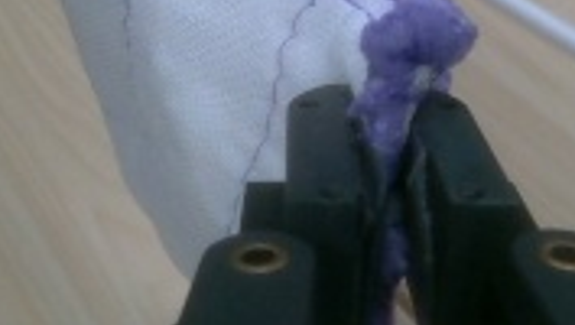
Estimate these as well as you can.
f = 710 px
Q: i need the depth for the cloth at <216, 14>
A: 11.8cm.
Q: i need the depth for the spot at <225, 300>
A: 6.4cm.
Q: i need the depth for the spot at <570, 60>
A: 43.8cm.
